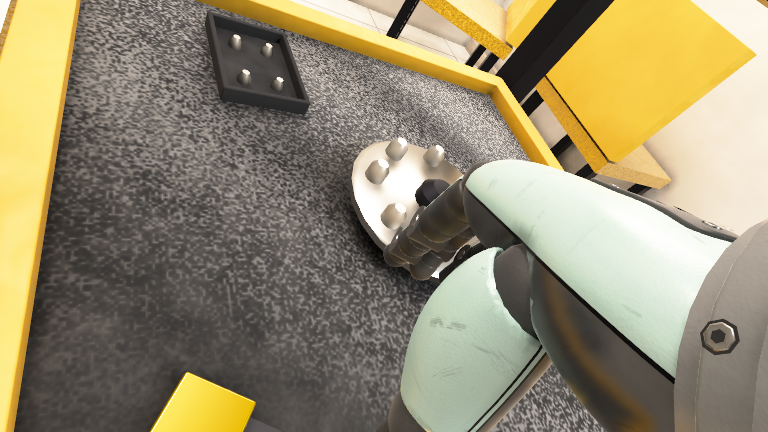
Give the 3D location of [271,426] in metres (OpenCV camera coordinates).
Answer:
(-0.074, 0.139, 0.270)

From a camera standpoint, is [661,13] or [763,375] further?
[661,13]

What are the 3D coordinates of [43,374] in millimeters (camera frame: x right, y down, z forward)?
(-196, 91, 235)

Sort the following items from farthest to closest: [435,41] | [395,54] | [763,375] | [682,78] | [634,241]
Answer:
[435,41]
[682,78]
[395,54]
[634,241]
[763,375]

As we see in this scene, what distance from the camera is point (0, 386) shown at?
20.5 centimetres

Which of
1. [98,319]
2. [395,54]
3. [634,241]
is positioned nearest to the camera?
[634,241]

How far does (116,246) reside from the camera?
11.71 inches

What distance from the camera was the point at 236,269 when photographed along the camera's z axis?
0.333m

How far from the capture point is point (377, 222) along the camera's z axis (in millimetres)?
394

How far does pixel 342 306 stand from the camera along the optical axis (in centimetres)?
36.2

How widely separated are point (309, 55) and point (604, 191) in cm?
56.7

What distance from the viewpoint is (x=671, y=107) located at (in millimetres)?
1331

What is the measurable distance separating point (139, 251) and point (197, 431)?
138 mm

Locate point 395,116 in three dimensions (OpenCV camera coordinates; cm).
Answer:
(1.7, -14.7, 60.3)

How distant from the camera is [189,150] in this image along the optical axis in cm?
38.1

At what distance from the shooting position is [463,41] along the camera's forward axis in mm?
2799

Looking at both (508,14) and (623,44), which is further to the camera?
(508,14)

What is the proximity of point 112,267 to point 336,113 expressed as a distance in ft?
1.067

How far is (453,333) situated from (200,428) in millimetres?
225

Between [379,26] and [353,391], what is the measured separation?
7.683 feet

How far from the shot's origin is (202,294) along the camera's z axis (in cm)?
30.8

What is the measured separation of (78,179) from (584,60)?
1744 mm

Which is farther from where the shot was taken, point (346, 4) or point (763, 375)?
point (346, 4)
